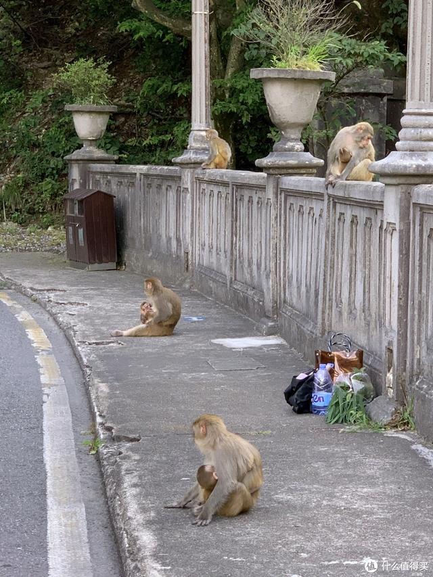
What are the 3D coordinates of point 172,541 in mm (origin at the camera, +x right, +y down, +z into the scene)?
(-187, 1066, 7726)

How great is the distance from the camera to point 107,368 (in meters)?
14.5

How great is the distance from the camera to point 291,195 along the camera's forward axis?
1669 centimetres

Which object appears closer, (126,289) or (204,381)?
(204,381)

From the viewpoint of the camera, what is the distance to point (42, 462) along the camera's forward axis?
34.7 ft

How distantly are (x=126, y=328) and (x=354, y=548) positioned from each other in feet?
34.2

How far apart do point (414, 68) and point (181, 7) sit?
24197 millimetres

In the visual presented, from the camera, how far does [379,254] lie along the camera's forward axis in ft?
40.5

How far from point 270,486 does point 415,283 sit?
2.42 metres

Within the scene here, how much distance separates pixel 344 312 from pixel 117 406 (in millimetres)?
2321

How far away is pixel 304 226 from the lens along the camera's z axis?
15.9 meters

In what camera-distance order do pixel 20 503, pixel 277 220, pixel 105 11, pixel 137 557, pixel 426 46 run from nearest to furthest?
1. pixel 137 557
2. pixel 20 503
3. pixel 426 46
4. pixel 277 220
5. pixel 105 11

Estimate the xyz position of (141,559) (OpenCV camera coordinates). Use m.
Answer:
(-0.30, 1.09, 7.39)

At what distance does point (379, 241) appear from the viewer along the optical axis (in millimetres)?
12346

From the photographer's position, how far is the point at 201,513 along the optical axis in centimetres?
807

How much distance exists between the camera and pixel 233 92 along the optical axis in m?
34.6

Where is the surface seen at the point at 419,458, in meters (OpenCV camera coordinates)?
(1.10, 0.92, 9.93)

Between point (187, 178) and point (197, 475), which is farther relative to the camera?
point (187, 178)

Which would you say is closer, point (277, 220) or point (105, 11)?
point (277, 220)

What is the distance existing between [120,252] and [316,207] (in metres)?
13.1

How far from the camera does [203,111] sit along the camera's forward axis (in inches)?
897

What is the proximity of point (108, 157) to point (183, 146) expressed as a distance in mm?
8216

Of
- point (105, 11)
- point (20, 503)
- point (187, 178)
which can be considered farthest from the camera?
point (105, 11)
